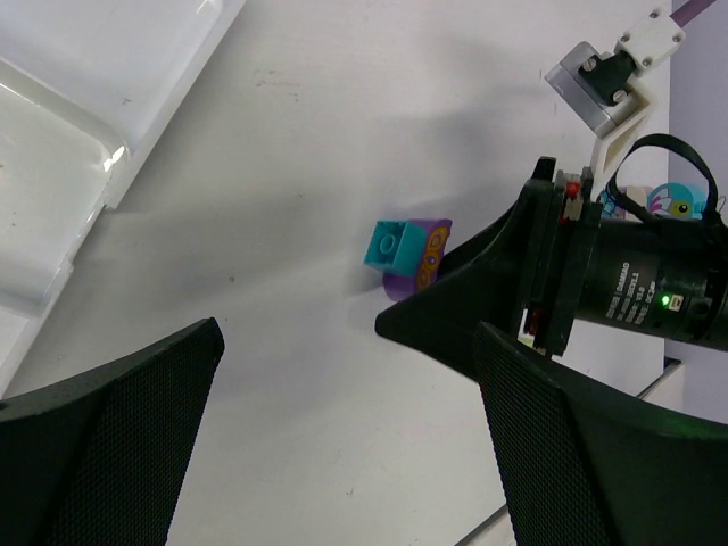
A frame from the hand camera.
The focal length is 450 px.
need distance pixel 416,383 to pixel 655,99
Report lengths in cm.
approximately 23.6 cm
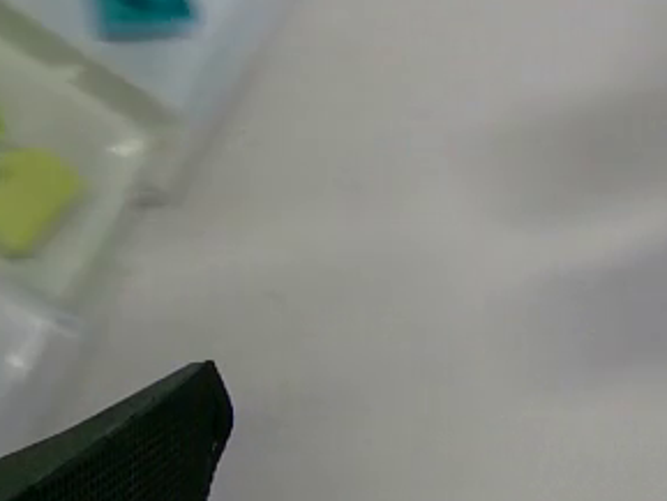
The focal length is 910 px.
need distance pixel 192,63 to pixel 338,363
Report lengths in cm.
approximately 14.1 cm
